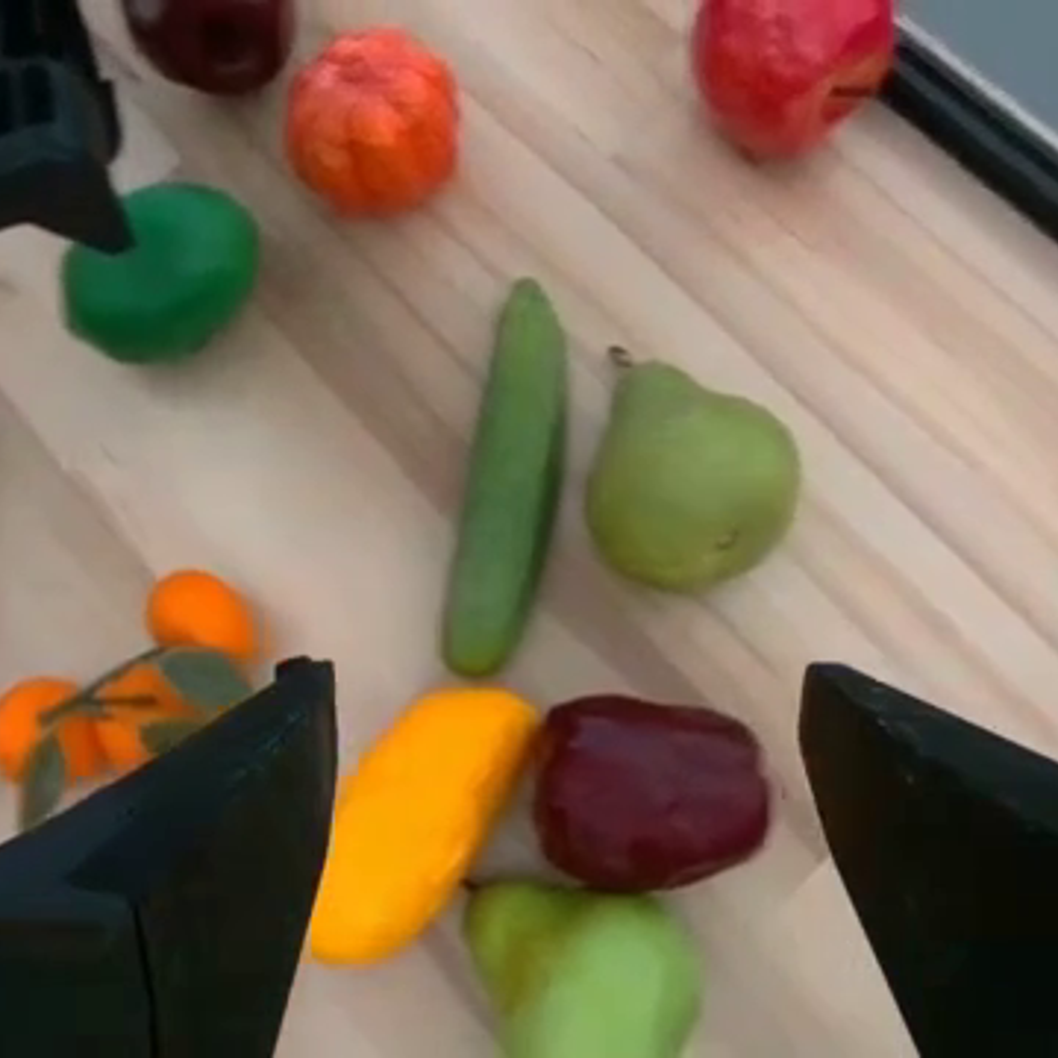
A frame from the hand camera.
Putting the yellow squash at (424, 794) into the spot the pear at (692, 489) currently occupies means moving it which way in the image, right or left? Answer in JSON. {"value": "right"}
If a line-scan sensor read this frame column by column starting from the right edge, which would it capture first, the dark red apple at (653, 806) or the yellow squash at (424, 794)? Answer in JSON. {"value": "the dark red apple"}
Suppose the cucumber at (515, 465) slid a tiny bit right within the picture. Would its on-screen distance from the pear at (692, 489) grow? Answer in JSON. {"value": "no"}
